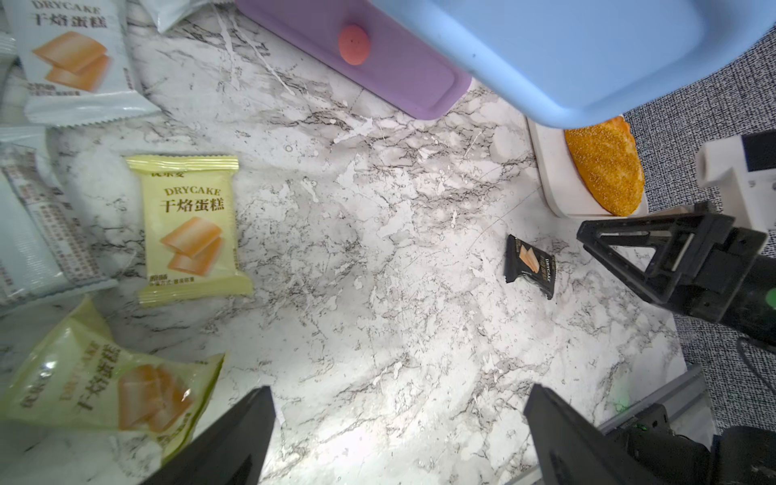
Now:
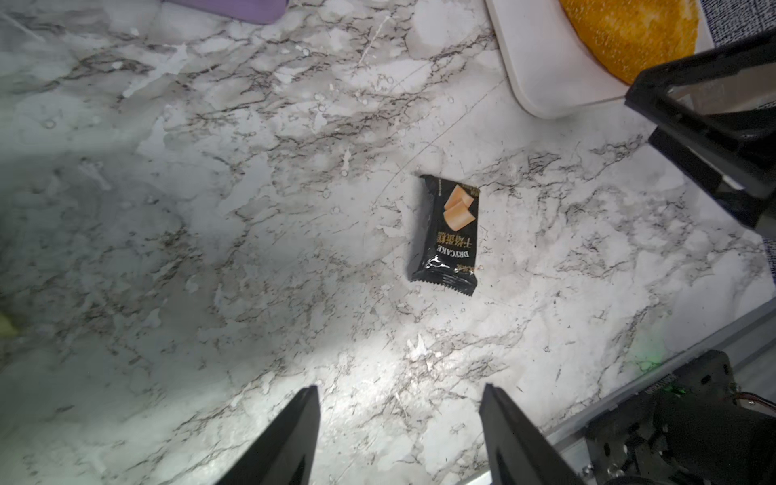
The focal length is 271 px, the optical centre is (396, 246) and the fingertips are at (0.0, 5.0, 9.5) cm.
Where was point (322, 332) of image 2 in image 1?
[433, 338]
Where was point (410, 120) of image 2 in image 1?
[489, 200]
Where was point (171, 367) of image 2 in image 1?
[338, 344]
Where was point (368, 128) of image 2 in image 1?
[467, 199]
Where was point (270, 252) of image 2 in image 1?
[407, 270]
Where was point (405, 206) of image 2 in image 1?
[485, 257]
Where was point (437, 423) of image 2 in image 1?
[498, 426]
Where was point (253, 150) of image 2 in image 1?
[403, 197]
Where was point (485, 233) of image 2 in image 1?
[528, 287]
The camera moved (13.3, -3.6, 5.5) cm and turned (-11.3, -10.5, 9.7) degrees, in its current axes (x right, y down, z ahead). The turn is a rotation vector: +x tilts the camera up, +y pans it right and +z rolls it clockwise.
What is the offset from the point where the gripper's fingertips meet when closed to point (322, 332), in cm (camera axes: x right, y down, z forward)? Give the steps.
In image 1: (433, 338)
Lens distortion: small
With the camera's turn undone = (433, 338) rotated by (11.3, 10.5, -9.7) degrees = (493, 273)
Parallax in x = 493 − 322 = 171 px
Pixels from centre = 493 − 396 = 97 px
Depth = (focal length × move right − pixels from centre × move ahead) / parallax = (271 × 13.3 − 97 × 5.5) / 171 = (3604.3 − 533.5) / 171 = 3070.8 / 171 = 18.0 cm
Right of the camera ≈ -4.9 cm
Down from the camera ≈ 5.3 cm
From the fingertips = (right, down, depth) − fingertips = (-4.9, 5.3, 18.0) − (0.0, 5.0, 9.5) = (-4.9, 0.3, 8.5) cm
Between the fingers? no
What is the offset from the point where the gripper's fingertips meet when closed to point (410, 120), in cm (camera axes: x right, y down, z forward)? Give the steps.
In image 1: (489, 200)
Lens distortion: small
With the camera's turn undone = (489, 200) rotated by (11.3, 10.5, -9.7) degrees = (541, 113)
Parallax in x = 541 − 410 = 131 px
Pixels from centre = 541 − 396 = 145 px
Depth = (focal length × move right − pixels from centre × move ahead) / parallax = (271 × 13.3 − 145 × 5.5) / 131 = (3604.3 − 797.5) / 131 = 2806.8 / 131 = 21.4 cm
Right of the camera ≈ 1.1 cm
Down from the camera ≈ -9.4 cm
From the fingertips = (right, down, depth) − fingertips = (1.1, -9.4, 21.4) − (0.0, 5.0, 9.5) = (1.1, -14.4, 11.9) cm
Between the fingers? no
